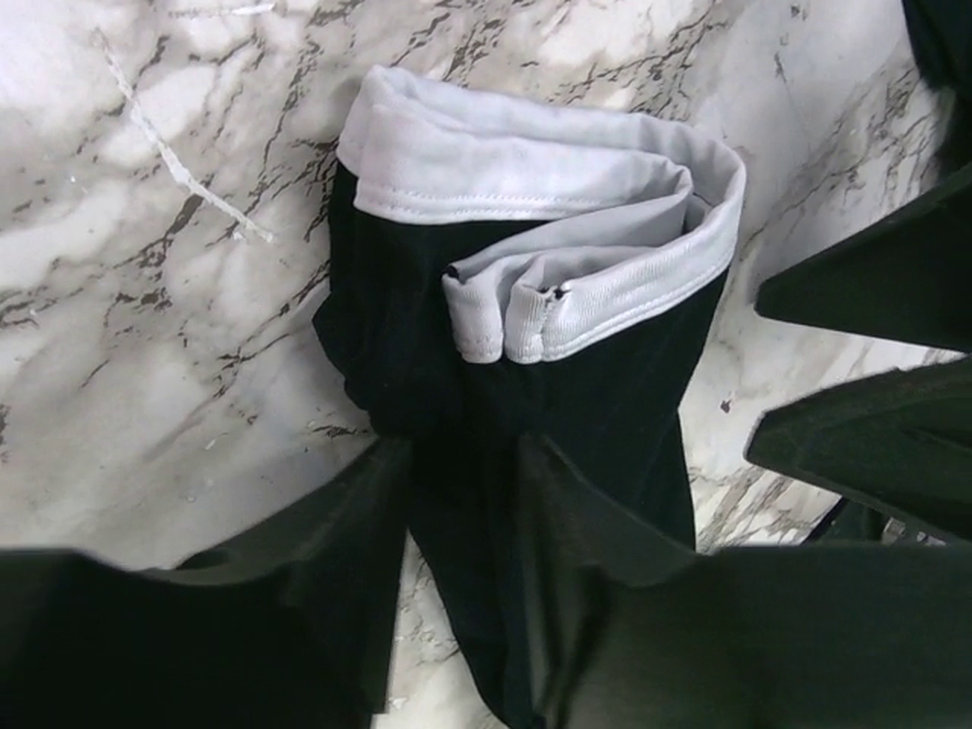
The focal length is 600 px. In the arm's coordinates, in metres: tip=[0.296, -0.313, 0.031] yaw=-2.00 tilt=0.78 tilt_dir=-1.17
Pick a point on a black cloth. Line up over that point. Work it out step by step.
Black cloth: pixel (605, 401)
Spot straight below the gripper: (464, 447)
Error right in the picture ≈ 0.036 m
Error up in the picture ≈ 0.009 m
Picture right, in the arm's axes = (cos(yaw), sin(yaw)) = (cos(-2.00), sin(-2.00)) = (-0.416, -0.909)
Picture up, in the arm's axes = (-sin(yaw), cos(yaw)) = (0.909, -0.416)
Move = error right × picture right + error up × picture up = 0.036 × (-0.416, -0.909) + 0.009 × (0.909, -0.416) = (-0.007, -0.036) m
Target = tip + move = (0.296, -0.313) + (-0.007, -0.036) = (0.289, -0.349) m
Distance to move = √((-0.007)² + (-0.036)²) = 0.037 m
Lined up to begin with (within 0.02 m)? 0.037 ≥ 0.02, so no
